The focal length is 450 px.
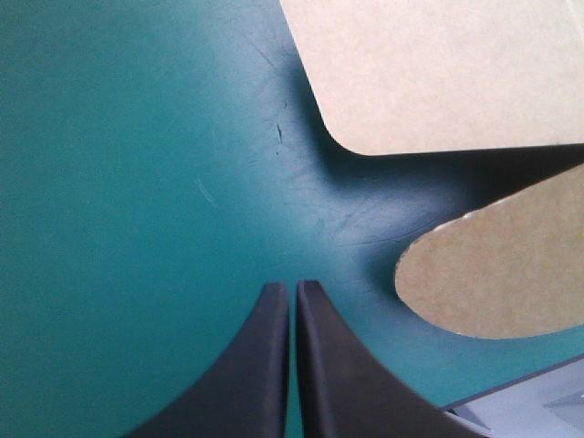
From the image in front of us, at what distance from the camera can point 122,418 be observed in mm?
237

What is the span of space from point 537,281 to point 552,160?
0.085 meters

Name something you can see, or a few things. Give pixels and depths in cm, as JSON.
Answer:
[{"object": "scuffed teal-green cover", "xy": [128, 164], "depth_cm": 24.9}]

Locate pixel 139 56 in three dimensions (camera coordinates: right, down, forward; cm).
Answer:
(-8.3, -7.8, 25.4)

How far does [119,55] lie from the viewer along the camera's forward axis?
0.834ft

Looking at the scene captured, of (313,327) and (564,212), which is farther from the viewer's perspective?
(564,212)

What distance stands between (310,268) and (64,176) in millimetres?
144

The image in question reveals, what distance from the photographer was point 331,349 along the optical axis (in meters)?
0.083

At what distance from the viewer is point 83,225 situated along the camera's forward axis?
247mm

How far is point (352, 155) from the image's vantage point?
0.248 meters

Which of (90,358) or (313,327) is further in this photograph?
(90,358)

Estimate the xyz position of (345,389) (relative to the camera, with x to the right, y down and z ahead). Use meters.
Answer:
(0.009, 0.030, 0.070)

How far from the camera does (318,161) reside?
0.248 m

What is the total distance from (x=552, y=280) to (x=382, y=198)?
0.287ft

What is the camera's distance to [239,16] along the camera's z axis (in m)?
0.255

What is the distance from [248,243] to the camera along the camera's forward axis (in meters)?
0.244
